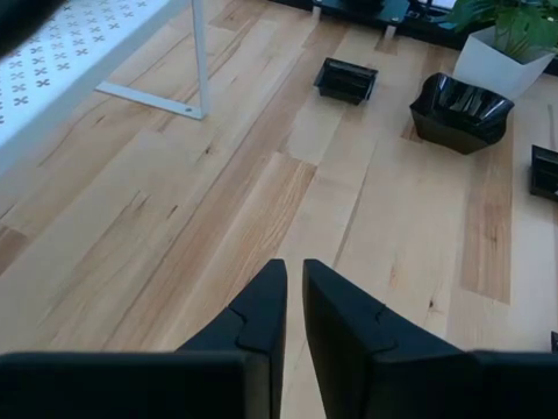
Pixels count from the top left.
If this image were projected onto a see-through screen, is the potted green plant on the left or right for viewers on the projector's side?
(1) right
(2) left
(1)
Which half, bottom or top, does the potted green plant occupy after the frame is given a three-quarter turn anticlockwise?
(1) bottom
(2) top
(1)
